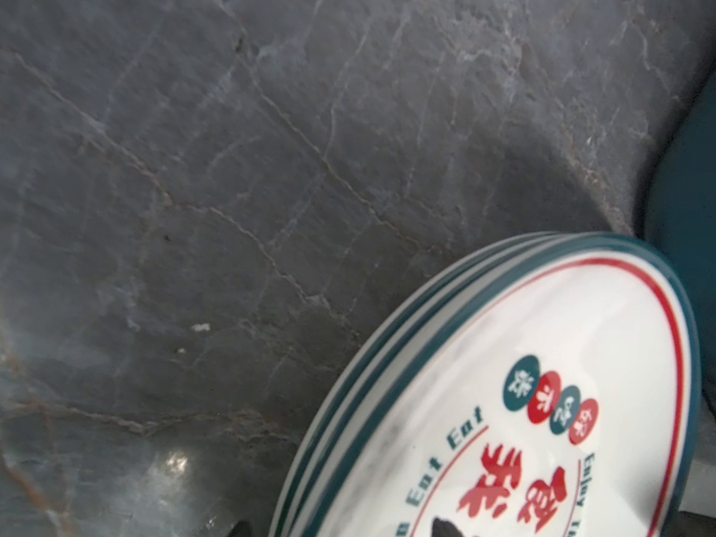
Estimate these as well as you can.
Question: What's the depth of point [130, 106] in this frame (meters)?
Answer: 0.095 m

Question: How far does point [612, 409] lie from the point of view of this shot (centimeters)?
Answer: 16.0 cm

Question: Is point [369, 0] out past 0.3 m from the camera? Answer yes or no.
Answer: No

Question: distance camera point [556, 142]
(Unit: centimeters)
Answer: 16.2 cm

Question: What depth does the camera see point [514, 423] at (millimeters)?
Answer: 136 mm

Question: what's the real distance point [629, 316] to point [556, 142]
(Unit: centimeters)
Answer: 6.6 cm

